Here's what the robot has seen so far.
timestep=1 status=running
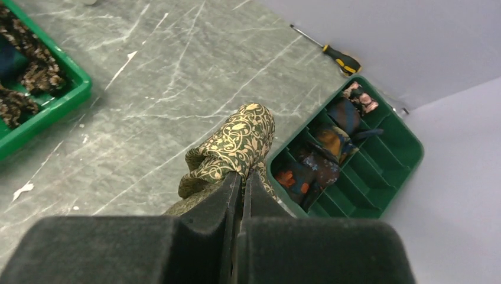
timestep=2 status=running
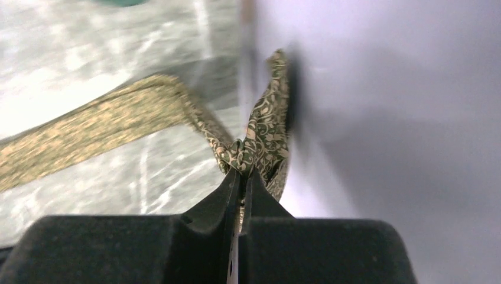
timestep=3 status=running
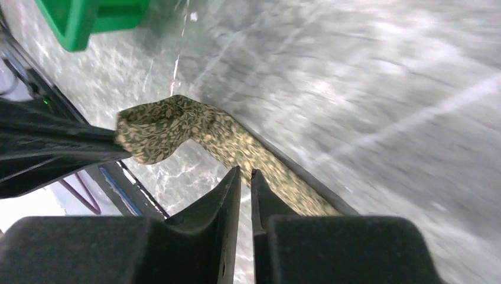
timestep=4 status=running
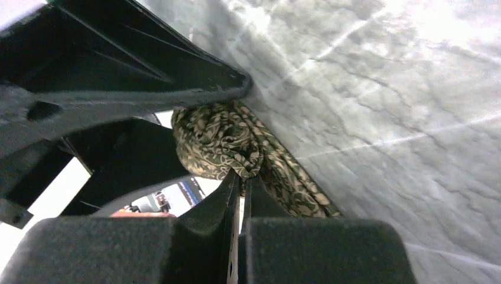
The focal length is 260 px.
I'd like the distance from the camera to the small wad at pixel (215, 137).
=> Somewhere near 134 millimeters.
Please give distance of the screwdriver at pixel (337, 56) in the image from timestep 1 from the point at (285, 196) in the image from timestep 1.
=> ~380 millimeters
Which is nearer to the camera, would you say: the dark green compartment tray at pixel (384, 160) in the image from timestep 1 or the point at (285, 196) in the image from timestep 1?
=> I'd say the point at (285, 196) in the image from timestep 1.
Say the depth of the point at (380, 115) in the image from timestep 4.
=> Its depth is about 78 millimeters.
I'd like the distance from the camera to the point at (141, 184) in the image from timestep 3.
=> 366 millimeters from the camera.
